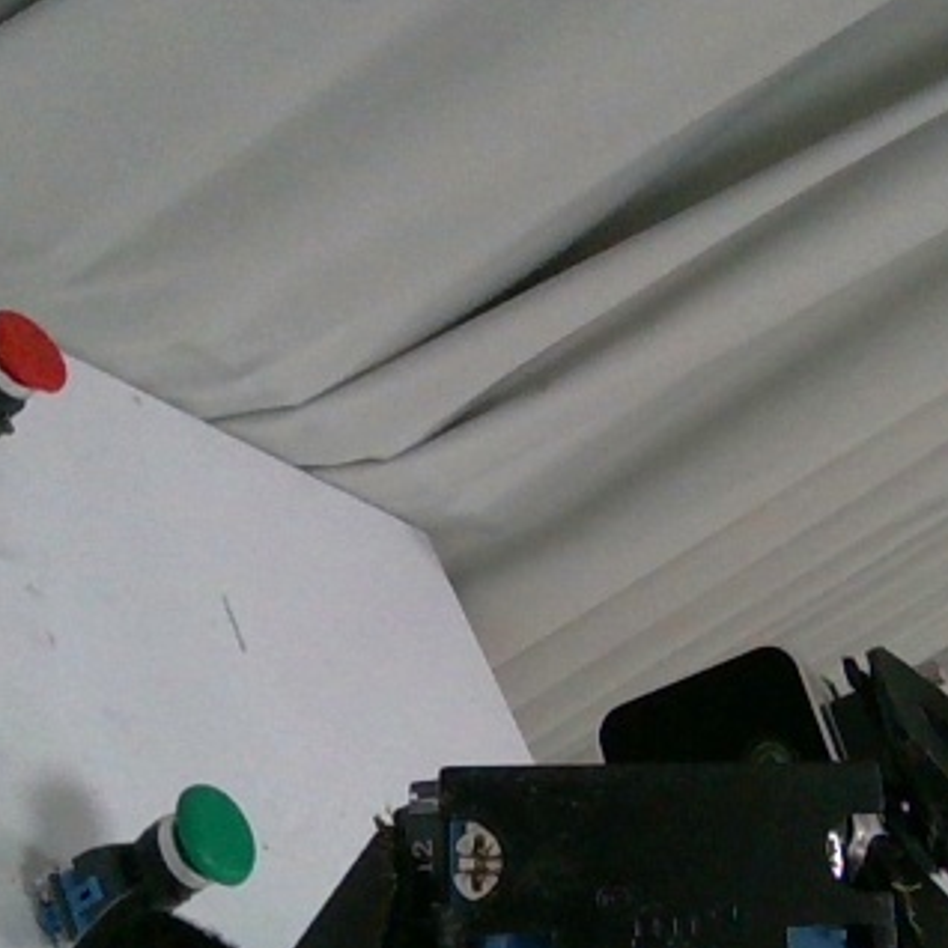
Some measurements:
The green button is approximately 0.038 metres in width.
